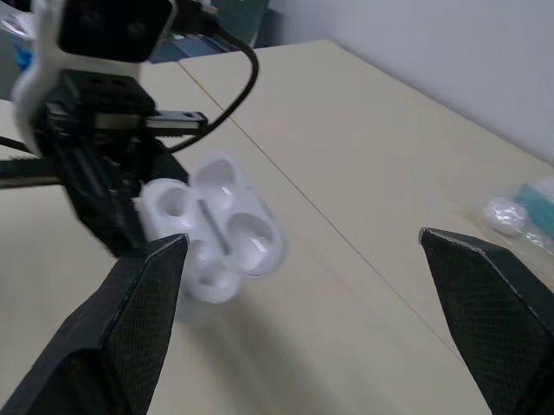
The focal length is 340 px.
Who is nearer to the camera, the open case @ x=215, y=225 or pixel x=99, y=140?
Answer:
Pretty sure it's the open case @ x=215, y=225.
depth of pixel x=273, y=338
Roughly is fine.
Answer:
Pixel x=273, y=338 sits about 0.28m away.
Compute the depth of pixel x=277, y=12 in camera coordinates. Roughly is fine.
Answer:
About 0.93m from the camera.
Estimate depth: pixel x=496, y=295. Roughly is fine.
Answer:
0.07m, roughly.
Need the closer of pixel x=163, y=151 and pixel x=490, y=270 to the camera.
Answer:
Going with pixel x=490, y=270.
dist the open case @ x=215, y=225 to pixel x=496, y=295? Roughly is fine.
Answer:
Best guess: 0.09m.
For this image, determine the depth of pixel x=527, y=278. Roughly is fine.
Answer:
That's 0.07m.
